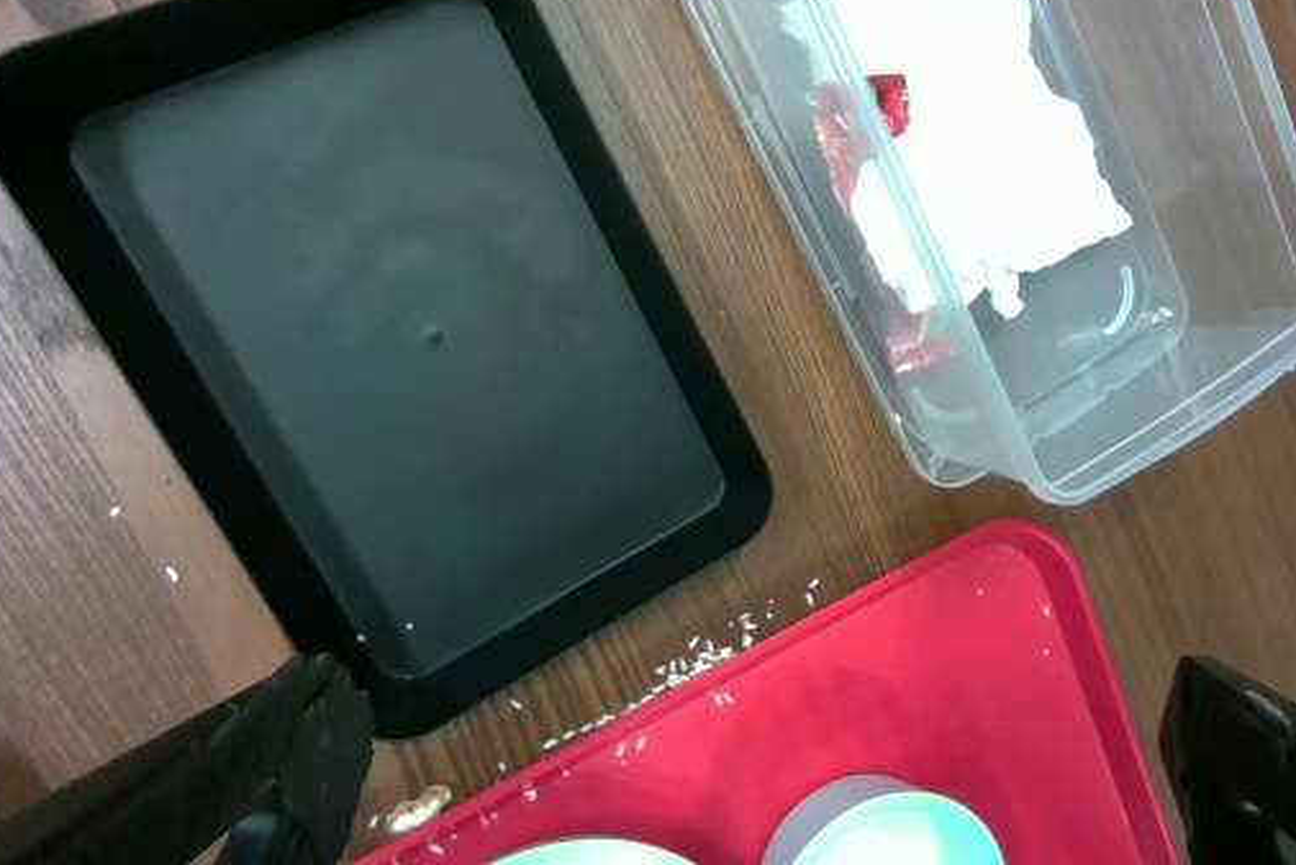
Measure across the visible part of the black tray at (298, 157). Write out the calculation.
Physical span: about 20.3 cm
Edges: (160, 426), (610, 159)
Span in pixels = sqrt((610 - 160)^2 + (426 - 159)^2) = 523 px
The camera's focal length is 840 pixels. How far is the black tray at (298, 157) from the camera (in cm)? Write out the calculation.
Depth = focal length * physical span / span in pixels = 840 * 20.3 / 523 = 32.6 cm
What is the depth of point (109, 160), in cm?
30.8
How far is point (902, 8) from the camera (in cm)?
38.9
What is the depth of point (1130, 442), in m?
0.336
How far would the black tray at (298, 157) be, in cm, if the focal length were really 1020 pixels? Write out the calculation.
Depth = focal length * physical span / span in pixels = 1020 * 20.3 / 523 = 39.6 cm
